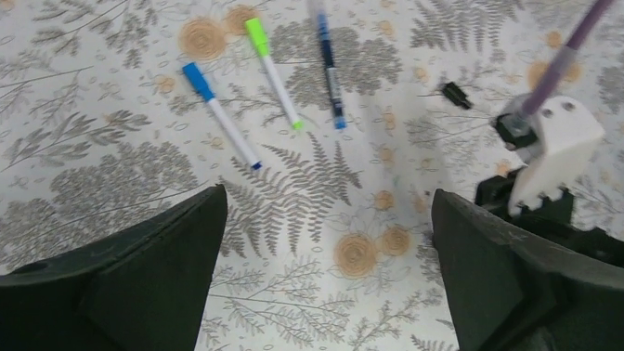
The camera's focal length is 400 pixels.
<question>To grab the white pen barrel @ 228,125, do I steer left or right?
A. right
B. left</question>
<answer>B.</answer>
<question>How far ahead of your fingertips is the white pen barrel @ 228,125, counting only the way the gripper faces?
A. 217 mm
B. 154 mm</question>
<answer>B.</answer>
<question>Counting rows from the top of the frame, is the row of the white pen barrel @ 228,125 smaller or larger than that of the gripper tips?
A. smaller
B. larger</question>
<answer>A.</answer>
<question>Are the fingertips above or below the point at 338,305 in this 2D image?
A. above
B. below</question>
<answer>A.</answer>
